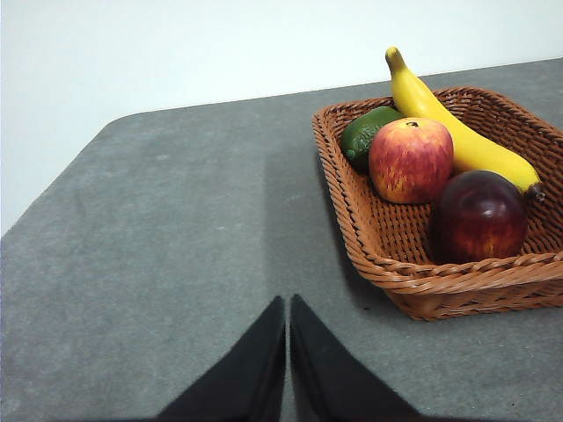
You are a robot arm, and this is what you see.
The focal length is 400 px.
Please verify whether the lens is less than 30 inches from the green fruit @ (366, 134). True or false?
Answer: true
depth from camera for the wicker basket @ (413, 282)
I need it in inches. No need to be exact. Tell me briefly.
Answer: 8 inches, roughly.
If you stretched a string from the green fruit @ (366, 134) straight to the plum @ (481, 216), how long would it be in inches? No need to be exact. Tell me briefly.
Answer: Just about 6 inches.
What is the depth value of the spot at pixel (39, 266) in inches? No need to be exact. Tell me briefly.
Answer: The depth is 14 inches.
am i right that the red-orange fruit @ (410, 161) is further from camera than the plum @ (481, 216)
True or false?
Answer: true
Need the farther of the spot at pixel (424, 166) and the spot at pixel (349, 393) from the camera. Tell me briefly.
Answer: The spot at pixel (424, 166), it's more distant.
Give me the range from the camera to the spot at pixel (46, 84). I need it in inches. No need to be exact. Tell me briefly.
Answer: The depth is 26 inches.
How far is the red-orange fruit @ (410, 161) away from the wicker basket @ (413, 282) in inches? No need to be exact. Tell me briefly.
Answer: 5 inches
